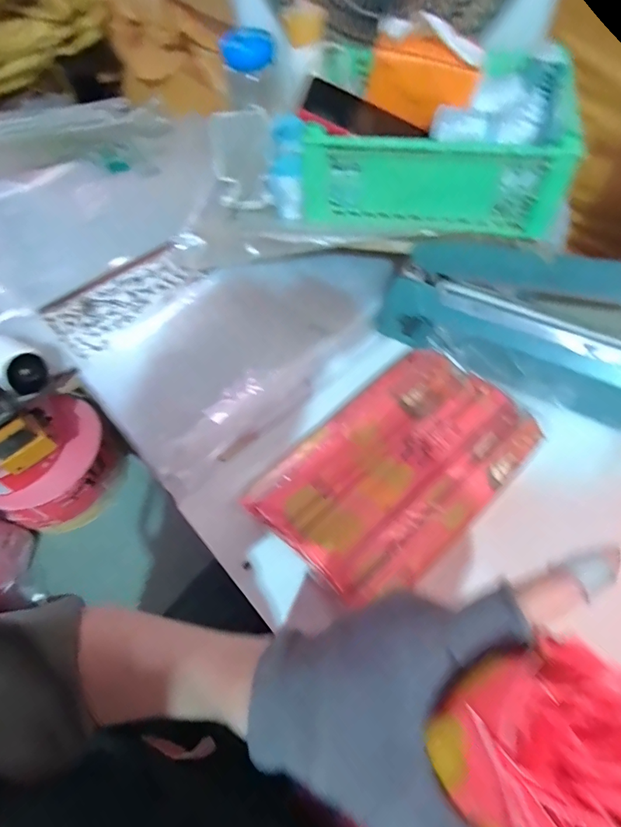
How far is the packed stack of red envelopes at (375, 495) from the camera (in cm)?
45.7
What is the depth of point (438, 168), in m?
0.461
